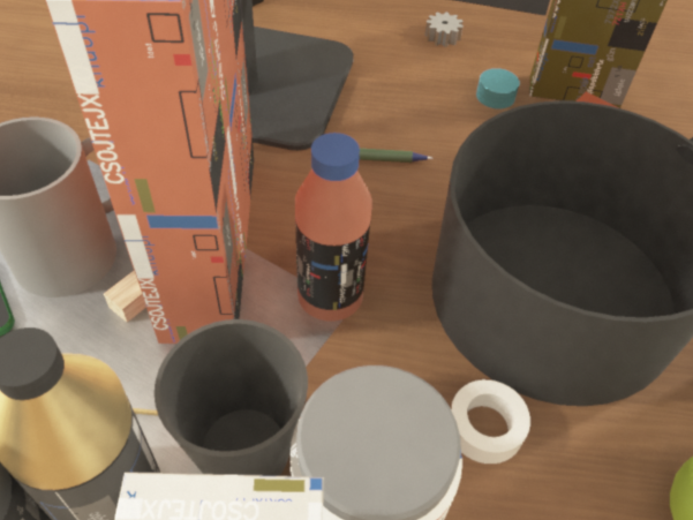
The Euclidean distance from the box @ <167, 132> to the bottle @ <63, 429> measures 15.4 centimeters.
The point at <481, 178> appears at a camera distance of 56.3 centimeters.
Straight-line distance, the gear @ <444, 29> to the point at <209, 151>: 45.7 centimeters.
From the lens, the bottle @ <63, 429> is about 32.5 centimeters away.
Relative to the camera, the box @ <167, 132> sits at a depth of 35.7 centimeters.
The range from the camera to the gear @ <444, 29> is 75.4 centimeters.
